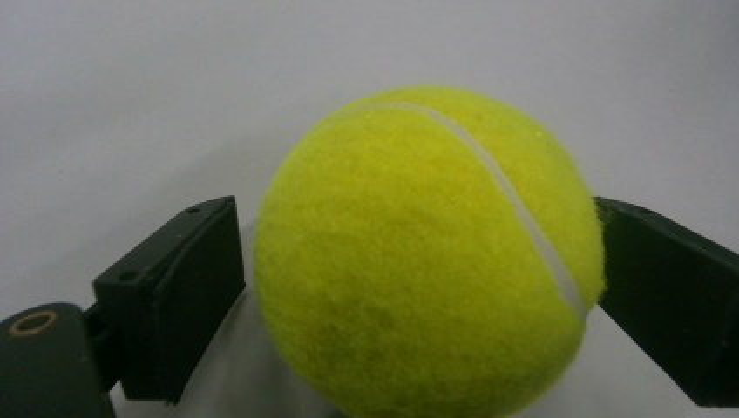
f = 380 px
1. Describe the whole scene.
A fuzzy yellow-green tennis ball with a pale curved seam sits between two dark gripper jaws. The background is a plain, light grey surface with soft shadows.
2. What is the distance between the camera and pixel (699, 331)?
6.3 centimetres
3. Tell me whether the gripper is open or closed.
The gripper is open, with its two dark jaws apart on either side of the ball.
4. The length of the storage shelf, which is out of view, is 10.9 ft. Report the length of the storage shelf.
10.9 ft
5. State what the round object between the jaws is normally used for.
It is normally used for playing tennis.
